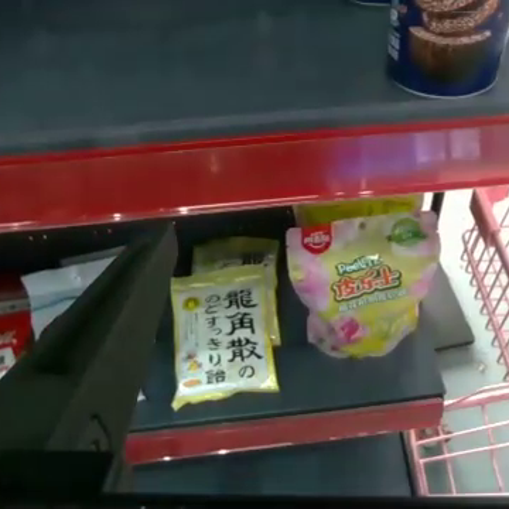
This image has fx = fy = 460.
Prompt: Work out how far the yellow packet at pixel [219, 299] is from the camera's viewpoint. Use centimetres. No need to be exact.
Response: 64 centimetres

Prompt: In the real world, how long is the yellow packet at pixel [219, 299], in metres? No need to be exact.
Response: 0.17 metres

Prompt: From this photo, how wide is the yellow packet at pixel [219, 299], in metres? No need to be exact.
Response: 0.12 metres

